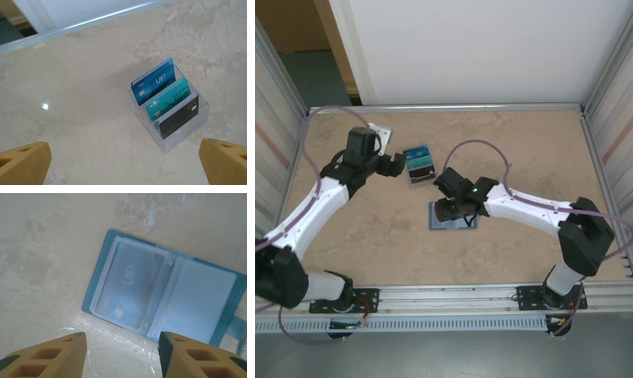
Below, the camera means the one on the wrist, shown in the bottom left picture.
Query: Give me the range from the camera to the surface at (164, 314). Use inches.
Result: About 6.6 in.
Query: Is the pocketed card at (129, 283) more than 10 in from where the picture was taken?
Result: Nope.
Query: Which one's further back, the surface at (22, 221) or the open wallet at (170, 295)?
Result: The surface at (22, 221).
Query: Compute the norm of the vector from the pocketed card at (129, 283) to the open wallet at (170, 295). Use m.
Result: About 0.046 m.
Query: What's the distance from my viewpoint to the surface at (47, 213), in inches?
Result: About 7.7 in.
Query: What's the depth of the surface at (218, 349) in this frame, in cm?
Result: About 7.0 cm.
